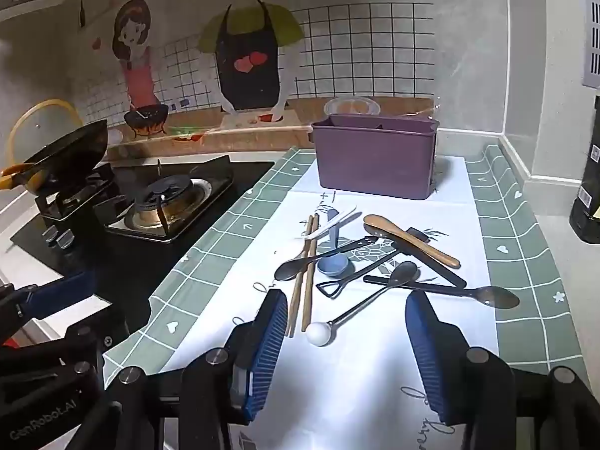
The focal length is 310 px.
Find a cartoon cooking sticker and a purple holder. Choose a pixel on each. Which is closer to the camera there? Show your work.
Cartoon cooking sticker: pixel (246, 35), depth ≈ 55.9 cm
Purple holder: pixel (373, 155), depth ≈ 44.6 cm
Compare the depths: 44.6 < 55.9
Answer: purple holder
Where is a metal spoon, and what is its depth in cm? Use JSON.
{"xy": [318, 333], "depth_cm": 26.1}
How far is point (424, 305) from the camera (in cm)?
10.3
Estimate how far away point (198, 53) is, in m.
0.600
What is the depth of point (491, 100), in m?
0.524
